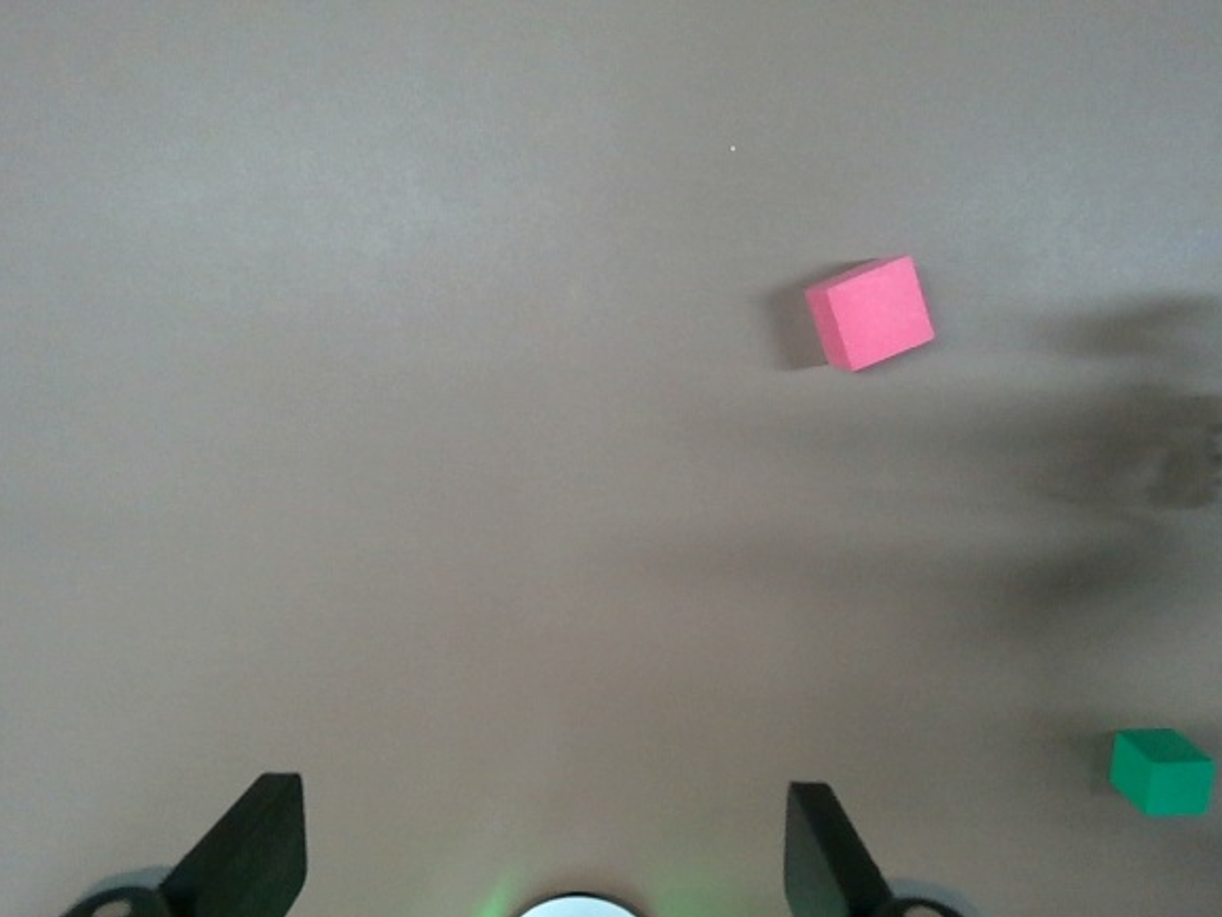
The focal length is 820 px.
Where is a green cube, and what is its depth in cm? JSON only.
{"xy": [1163, 771], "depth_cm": 65.1}
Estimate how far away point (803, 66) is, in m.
0.56
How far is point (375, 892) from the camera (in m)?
0.75
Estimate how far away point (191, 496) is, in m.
0.65
